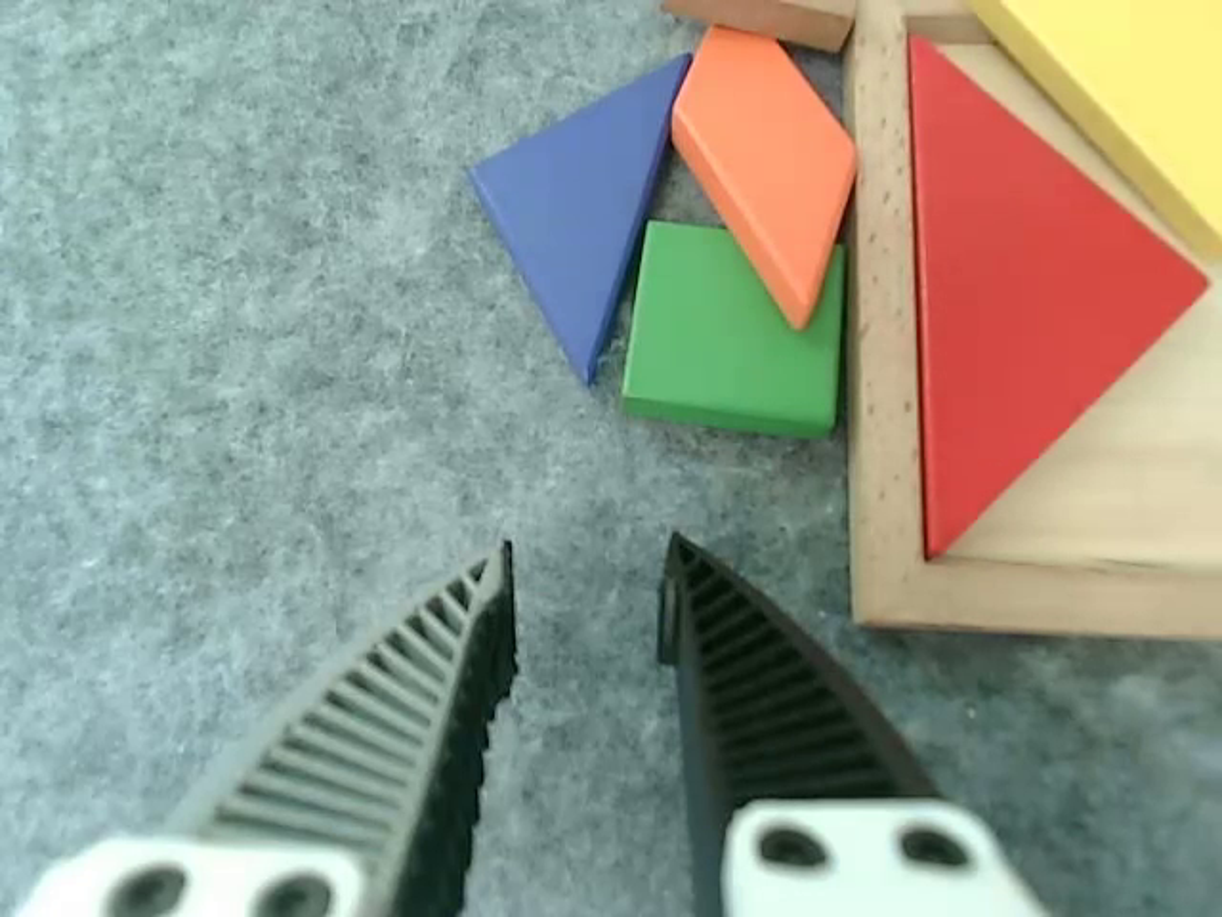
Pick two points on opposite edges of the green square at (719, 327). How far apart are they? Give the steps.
Actual size ≈ 3.4 cm
Edge pixels: (632, 316), (839, 343)
Size in the image = √((839 - 632)² + (343 - 316)²) = 209 px
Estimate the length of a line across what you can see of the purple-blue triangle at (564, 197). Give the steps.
Actual size ≈ 3.1 cm
Edge pixels: (472, 170), (642, 220)
Size in the image = √((642 - 472)² + (220 - 170)²) = 177 px
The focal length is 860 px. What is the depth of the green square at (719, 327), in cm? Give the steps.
Depth = focal length · actual size / size in the image = 860 · 3.4 / 209 = 14.0 cm
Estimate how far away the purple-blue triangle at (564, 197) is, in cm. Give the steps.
Depth = focal length · actual size / size in the image = 860 · 3.1 / 177 = 15.1 cm
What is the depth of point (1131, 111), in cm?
14.5
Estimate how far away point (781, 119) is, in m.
0.149
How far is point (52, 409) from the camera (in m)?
0.154
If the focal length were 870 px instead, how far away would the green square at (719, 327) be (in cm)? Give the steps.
Depth = focal length · actual size / size in the image = 870 · 3.4 / 209 = 14.2 cm
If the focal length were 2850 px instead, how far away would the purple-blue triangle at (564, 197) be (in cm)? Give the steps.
Depth = focal length · actual size / size in the image = 2850 · 3.1 / 177 = 49.9 cm
